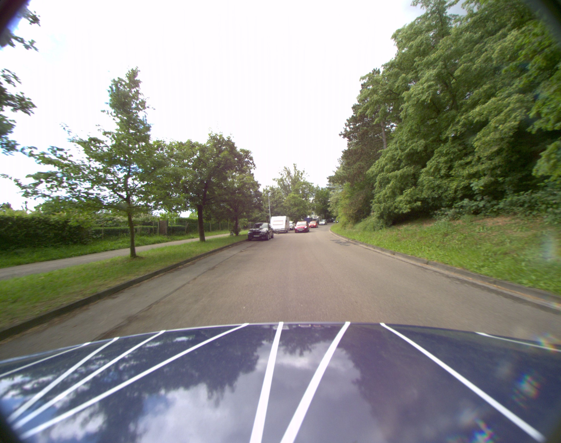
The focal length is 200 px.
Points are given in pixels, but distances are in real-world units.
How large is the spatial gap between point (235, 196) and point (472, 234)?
14.9 meters

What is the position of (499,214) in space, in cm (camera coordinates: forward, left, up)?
(740, -817, 35)

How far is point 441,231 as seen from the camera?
8.82 meters

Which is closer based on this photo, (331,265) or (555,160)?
(555,160)

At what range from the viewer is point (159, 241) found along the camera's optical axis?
61.7 feet

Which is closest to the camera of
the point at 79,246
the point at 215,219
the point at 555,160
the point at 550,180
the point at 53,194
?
the point at 555,160

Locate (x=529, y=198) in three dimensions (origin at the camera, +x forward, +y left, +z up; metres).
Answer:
(7.50, -9.44, 0.98)

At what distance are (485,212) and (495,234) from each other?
207cm

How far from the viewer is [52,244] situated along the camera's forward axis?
39.3ft

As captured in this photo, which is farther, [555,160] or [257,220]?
[257,220]

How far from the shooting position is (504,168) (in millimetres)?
7262

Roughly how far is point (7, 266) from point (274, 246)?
43.1 ft

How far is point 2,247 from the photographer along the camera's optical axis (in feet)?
33.2

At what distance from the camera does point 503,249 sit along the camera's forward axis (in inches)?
232

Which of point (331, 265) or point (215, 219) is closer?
point (331, 265)

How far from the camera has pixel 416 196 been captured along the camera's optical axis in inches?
460

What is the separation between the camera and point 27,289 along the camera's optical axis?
5.05 meters

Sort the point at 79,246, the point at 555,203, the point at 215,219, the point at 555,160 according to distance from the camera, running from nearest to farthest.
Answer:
the point at 555,160 → the point at 555,203 → the point at 79,246 → the point at 215,219

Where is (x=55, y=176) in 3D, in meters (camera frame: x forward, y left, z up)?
(6.76, 7.77, 1.61)

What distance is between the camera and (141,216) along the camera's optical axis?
30.2 feet

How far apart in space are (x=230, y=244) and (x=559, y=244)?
563 inches

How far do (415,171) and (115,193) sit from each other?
1553cm

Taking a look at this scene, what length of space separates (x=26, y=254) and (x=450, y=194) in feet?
71.8
